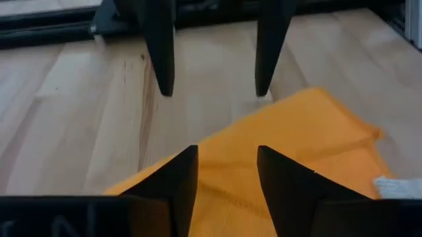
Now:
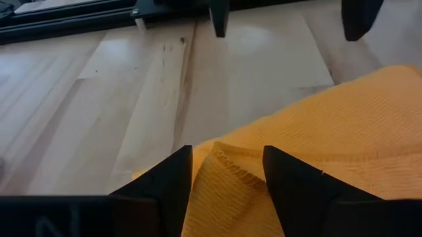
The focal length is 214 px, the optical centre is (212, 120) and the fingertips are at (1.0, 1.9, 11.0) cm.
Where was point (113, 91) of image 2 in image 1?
[76, 109]
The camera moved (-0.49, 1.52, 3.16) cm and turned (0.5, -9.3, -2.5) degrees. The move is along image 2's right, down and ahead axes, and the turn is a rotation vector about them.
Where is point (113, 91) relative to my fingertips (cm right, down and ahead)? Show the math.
In image 1: (76, 109)
Lens distortion: small
Without the rotation = (76, 109) rotated by (-0.5, 9.3, 2.5) degrees = (121, 107)
Shift in y = 107 - 91 = 16 px
Pixels from centre = 107 - 120 = -13 px
Depth = (focal length · move down - pixels from centre · move ahead) / shift = (214 · 1.52 - (-13) · 3.16) / 16 = (325.28 - (-41.08)) / 16 = 366.36 / 16 = 22.9 cm
Right of the camera = (x - centre x) · depth / focal length = (113 - 212) · 22.9 / 214 = -10.6 cm
Down from the camera = (y - centre y) · depth / focal length = (91 - 120) · 22.9 / 214 = -3.1 cm
Offset = (right, down, depth) - fingertips = (-10.6, -3.1, 22.9) - (1.0, 1.9, 11.0) = (-11.6, -5.0, 11.9) cm
Would closing now pinch that exact spot? no
